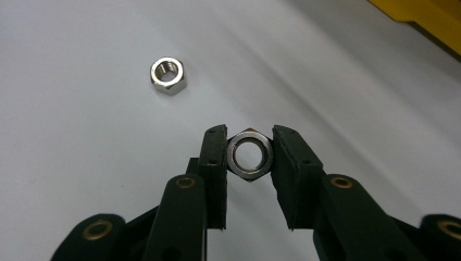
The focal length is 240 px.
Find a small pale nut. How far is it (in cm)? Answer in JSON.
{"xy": [170, 86], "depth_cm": 14.6}
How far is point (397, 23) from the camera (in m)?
0.17
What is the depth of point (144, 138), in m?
0.15
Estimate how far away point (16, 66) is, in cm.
16.0
